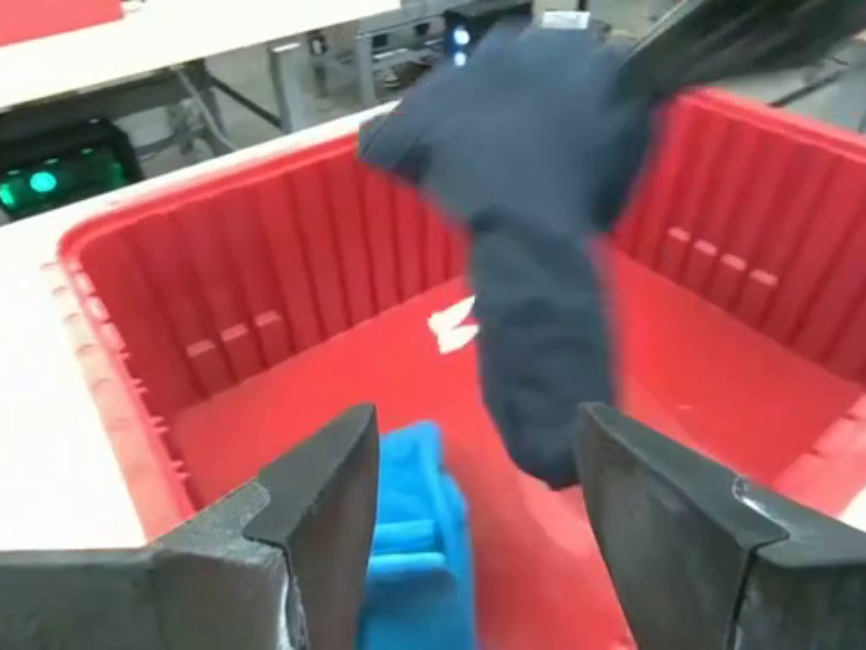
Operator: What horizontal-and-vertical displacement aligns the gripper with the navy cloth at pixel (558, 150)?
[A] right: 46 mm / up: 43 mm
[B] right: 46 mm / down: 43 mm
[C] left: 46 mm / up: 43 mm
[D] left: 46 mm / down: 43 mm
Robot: [A]
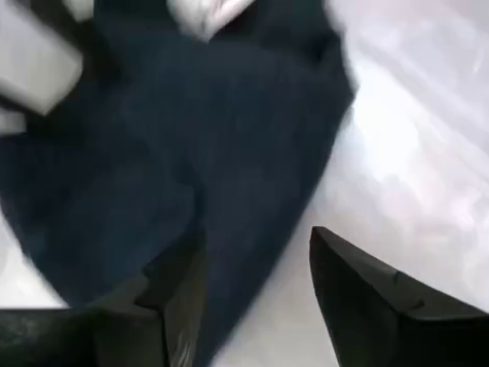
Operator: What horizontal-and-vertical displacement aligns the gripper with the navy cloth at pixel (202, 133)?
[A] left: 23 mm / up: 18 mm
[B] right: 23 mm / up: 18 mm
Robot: [A]
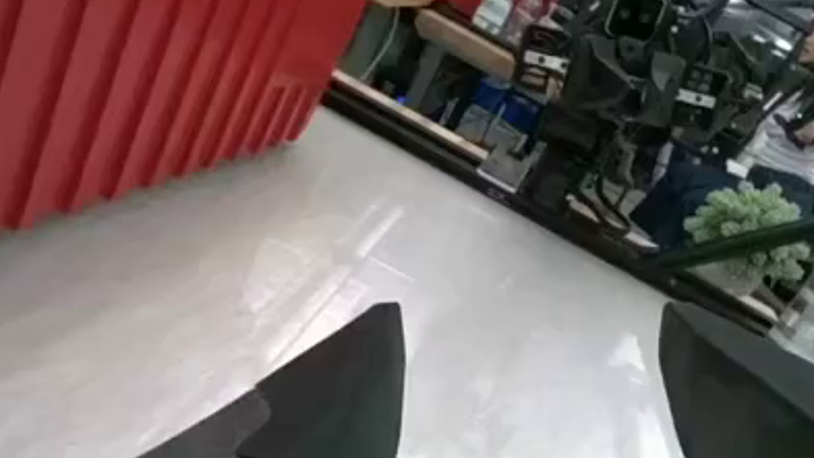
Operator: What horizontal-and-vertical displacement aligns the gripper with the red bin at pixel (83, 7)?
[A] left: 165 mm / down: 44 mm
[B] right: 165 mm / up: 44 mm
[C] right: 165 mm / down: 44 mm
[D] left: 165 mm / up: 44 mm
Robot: [D]
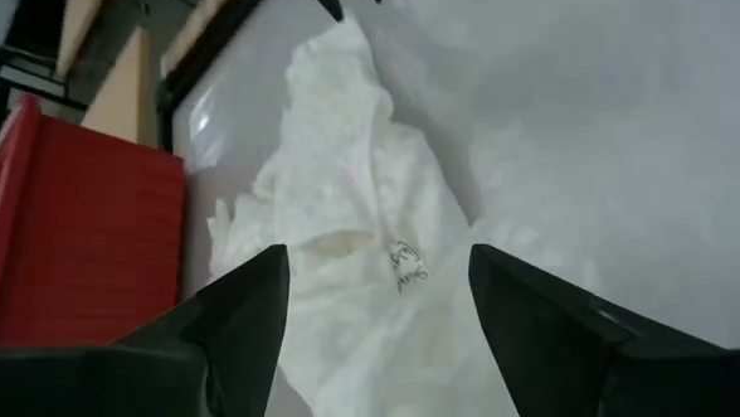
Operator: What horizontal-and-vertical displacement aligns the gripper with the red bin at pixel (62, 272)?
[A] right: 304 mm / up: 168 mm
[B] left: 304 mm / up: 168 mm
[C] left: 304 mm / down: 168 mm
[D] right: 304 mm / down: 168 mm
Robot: [C]
